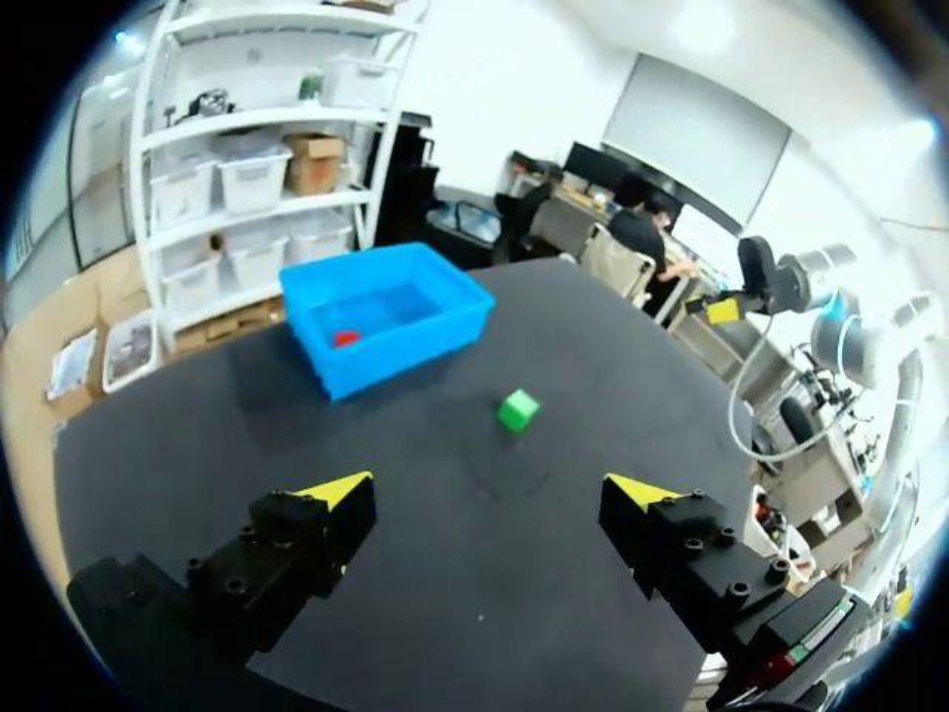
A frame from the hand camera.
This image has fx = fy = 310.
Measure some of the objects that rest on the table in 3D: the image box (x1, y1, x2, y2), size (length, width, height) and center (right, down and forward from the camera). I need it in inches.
1. green cube: [498, 390, 540, 433]; [1.3, 1.1, 1.1]; [1.9, 2.5, 13.5] in

